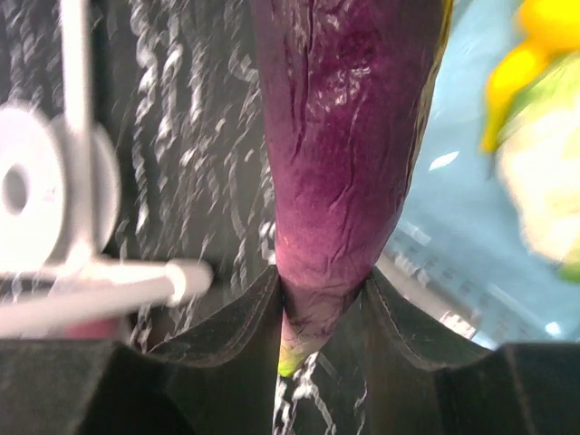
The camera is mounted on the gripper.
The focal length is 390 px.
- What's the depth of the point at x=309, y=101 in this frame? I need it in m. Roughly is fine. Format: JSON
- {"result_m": 0.08}
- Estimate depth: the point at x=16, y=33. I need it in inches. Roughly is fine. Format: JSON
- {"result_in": 24}
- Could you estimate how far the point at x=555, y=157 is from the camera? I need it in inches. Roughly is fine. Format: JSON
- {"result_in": 8}
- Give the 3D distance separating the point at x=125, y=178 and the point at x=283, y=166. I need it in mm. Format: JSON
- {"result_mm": 438}
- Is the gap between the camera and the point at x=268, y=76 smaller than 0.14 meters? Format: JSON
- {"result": true}
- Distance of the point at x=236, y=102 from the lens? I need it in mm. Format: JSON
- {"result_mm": 396}
